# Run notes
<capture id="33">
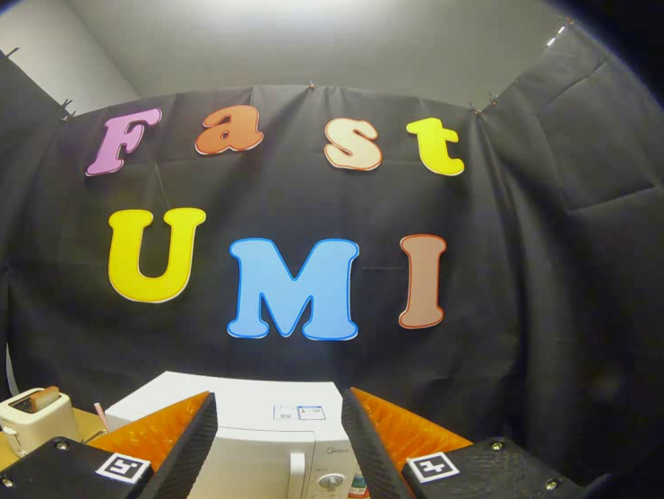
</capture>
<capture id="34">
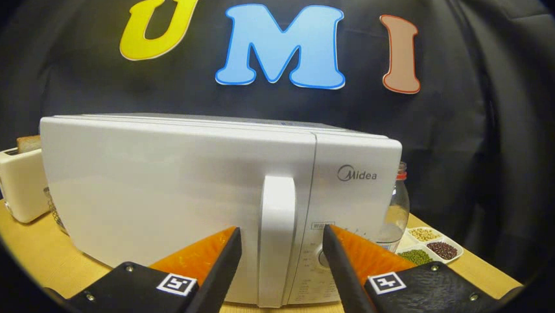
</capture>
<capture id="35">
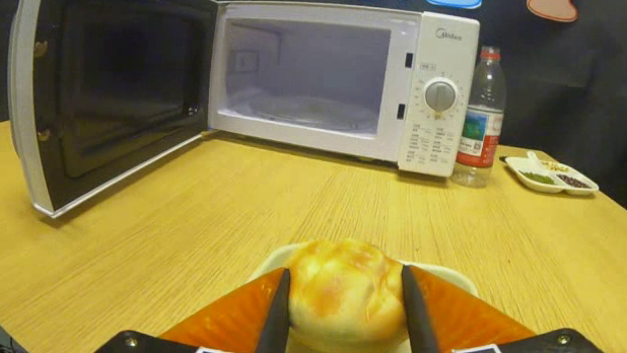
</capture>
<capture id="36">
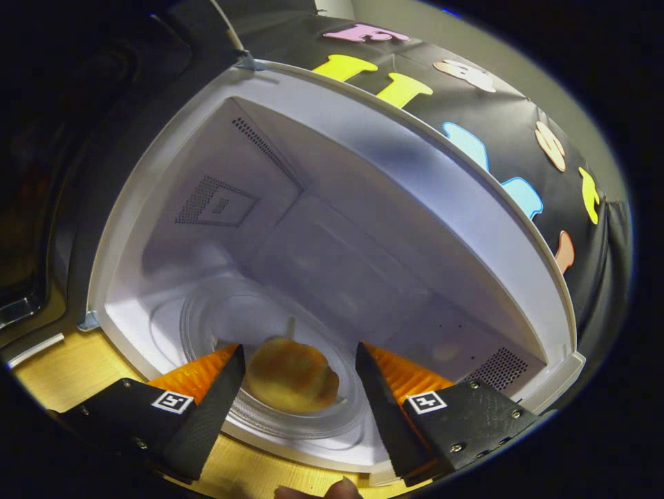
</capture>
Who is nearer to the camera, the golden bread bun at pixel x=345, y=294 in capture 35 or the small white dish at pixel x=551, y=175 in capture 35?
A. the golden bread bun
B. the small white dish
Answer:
A.
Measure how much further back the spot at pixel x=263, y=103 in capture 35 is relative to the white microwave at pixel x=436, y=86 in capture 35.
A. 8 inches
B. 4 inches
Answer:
A.
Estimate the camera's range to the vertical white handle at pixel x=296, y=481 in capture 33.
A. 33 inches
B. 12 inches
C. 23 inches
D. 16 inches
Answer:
B.
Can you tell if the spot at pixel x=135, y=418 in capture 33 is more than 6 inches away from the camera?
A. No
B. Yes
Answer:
B.
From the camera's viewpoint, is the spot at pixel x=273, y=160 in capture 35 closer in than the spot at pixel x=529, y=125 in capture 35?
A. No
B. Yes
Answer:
B.
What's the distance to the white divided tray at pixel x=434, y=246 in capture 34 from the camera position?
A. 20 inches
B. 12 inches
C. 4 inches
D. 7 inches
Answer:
B.
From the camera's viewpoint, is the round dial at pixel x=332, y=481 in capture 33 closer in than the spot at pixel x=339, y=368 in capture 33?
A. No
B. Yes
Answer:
B.
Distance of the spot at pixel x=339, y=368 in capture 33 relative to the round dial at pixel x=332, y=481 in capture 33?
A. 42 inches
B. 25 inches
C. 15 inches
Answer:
C.
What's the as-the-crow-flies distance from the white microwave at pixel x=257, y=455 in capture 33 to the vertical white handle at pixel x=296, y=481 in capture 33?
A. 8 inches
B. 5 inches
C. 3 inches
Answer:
C.
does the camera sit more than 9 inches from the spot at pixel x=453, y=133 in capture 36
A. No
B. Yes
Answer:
B.
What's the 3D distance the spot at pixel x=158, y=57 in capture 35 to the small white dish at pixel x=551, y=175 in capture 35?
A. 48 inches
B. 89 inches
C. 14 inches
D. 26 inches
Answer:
D.
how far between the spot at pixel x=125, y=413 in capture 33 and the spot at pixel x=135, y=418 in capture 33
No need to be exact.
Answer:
1 inch
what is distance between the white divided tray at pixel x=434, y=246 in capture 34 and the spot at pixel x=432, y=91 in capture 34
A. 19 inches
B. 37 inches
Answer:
A.
